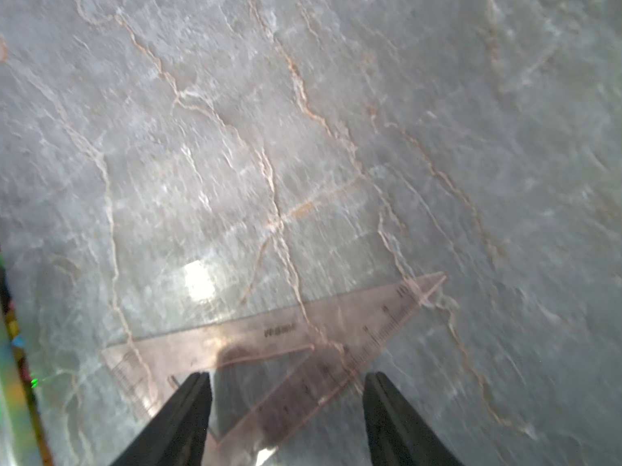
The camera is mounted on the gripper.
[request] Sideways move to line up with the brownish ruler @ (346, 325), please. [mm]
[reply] right: 22
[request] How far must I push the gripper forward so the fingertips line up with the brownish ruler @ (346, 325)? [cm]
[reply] 1.4
